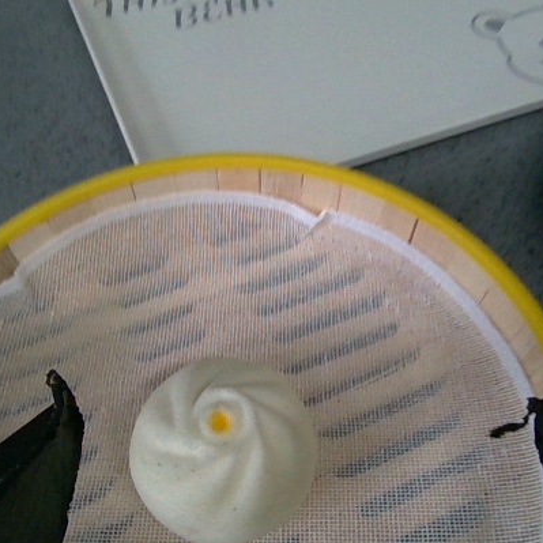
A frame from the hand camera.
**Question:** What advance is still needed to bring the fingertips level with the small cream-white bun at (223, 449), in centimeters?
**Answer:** 3.0

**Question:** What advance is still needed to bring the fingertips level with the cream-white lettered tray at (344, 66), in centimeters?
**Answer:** 31.1

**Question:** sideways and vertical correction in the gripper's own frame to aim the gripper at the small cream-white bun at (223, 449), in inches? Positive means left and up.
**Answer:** 0.7, -1.5

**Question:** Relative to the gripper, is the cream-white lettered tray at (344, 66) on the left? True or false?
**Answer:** false

